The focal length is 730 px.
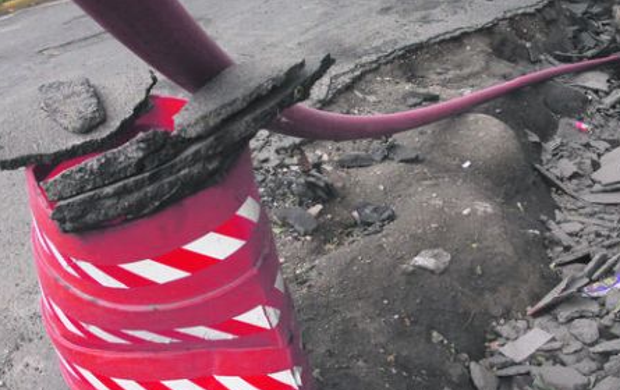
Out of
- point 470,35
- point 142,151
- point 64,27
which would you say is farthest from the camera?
point 64,27

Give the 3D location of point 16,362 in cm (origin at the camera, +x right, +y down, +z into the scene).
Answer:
(-133, 76, 350)

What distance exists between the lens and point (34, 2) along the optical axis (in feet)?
42.7

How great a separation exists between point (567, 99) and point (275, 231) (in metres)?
3.81

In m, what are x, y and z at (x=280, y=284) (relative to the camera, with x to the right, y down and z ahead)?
(-0.09, 0.28, 2.32)

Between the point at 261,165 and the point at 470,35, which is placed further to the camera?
the point at 470,35

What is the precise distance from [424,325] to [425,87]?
11.7 feet

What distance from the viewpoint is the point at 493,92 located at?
5916mm

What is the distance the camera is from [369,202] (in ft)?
15.8

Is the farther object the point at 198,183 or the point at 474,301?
the point at 474,301

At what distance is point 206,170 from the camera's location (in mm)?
1949

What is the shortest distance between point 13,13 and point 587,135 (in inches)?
389

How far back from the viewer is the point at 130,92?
6.98 ft

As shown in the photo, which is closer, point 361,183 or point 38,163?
point 38,163

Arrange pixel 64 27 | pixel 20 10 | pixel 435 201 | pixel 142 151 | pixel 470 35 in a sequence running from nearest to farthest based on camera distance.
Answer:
pixel 142 151, pixel 435 201, pixel 470 35, pixel 64 27, pixel 20 10

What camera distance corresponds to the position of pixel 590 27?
369 inches

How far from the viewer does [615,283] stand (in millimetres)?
3976

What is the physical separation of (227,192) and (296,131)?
60 cm

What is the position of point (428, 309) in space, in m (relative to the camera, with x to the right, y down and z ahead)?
(0.60, 0.58, 3.68)

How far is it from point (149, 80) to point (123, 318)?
0.68 metres

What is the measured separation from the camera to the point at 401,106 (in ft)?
20.3

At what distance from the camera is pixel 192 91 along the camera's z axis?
2073 mm

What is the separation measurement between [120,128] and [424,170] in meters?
3.29
